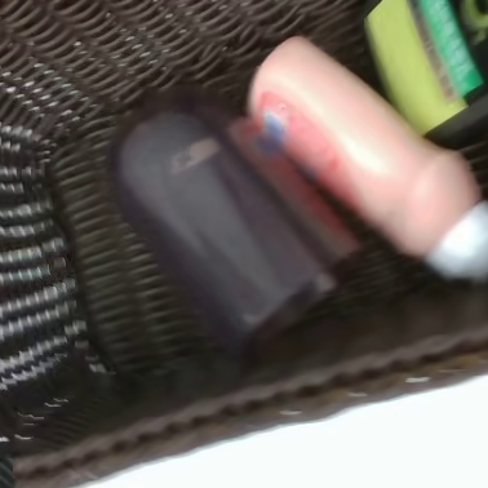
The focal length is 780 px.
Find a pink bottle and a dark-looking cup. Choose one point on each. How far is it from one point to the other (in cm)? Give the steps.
Pink bottle: pixel (369, 158), depth ≈ 29.0 cm
Dark-looking cup: pixel (216, 235), depth ≈ 31.0 cm
Gap in the image plane ≈ 6.4 cm
Depth gap = 31.0 − 29.0 = 2.0 cm
Total distance = √(gap in the image plane² + depth gap²) = √(6.4² + 2.0²) = 6.7 cm
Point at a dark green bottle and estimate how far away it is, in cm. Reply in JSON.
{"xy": [487, 27], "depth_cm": 24.8}
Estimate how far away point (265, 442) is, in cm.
34.8
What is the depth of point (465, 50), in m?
0.26
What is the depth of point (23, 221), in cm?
37.6
